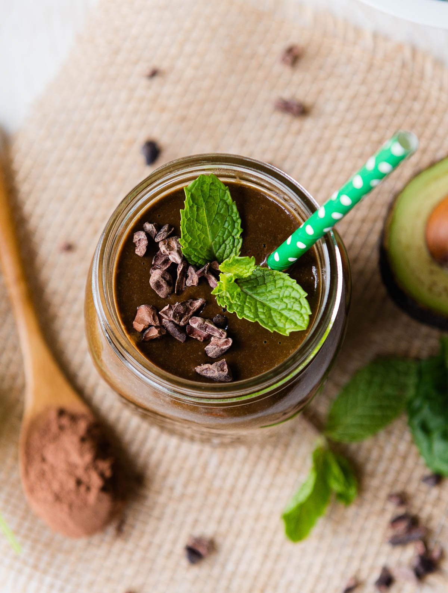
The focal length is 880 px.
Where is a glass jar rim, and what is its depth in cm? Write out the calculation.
Location: (107, 281)
Edge pixels: (176, 160), (240, 398)
Size in pixels = √((240 − 176)² + (398 − 160)²) = 246 px
Physical size ≈ 8.2 cm
Depth = focal length × physical size / size in pixels = 880 × 8.2 / 246 = 29.3 cm
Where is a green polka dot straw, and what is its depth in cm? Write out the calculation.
Location: (344, 199)
Edge pixels: (272, 268), (414, 134)
Size in pixels = √((414 − 272)² + (268 − 134)²) = 195 px
Physical size ≈ 5.5 cm
Depth = focal length × physical size / size in pixels = 880 × 5.5 / 195 = 24.8 cm
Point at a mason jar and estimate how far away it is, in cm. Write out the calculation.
Location: (198, 396)
Edge pixels: (203, 154), (224, 439)
Size in pixels = √((224 − 203)² + (439 − 154)²) = 286 px
Physical size ≈ 9.8 cm
Depth = focal length × physical size / size in pixels = 880 × 9.8 / 286 = 30.2 cm
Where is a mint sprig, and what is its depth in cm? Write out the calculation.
Location: (262, 295)
Edge pixels: (220, 274), (308, 320)
Size in pixels = √((308 − 220)² + (320 − 274)²) = 99 px
Physical size ≈ 3.2 cm
Depth = focal length × physical size / size in pixels = 880 × 3.2 / 99 = 28.4 cm
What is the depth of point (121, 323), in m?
0.295
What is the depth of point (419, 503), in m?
0.382
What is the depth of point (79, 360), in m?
0.393
